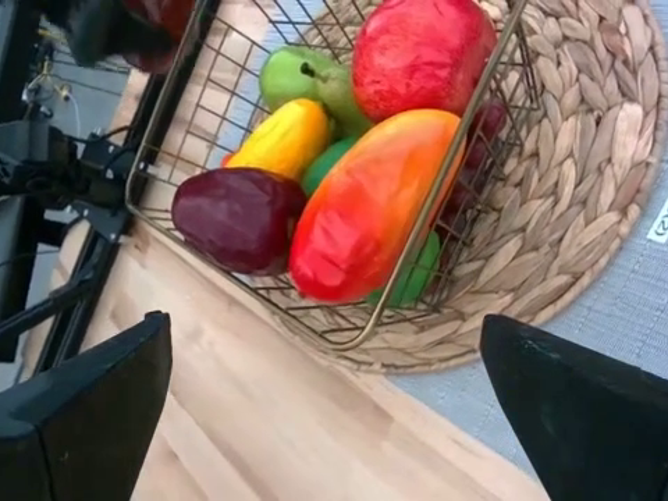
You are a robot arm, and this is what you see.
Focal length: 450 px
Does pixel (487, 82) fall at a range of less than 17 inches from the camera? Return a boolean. True
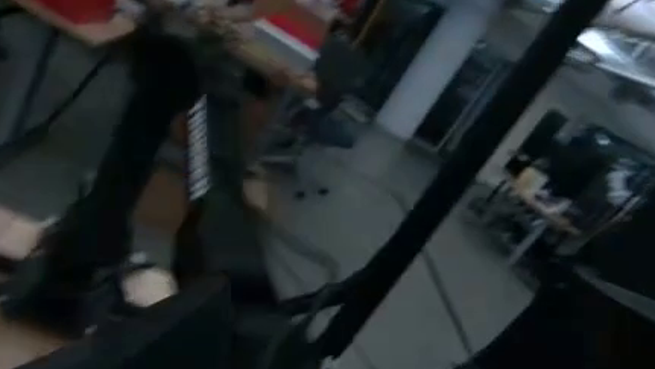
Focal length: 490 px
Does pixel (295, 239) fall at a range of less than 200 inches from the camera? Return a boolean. True
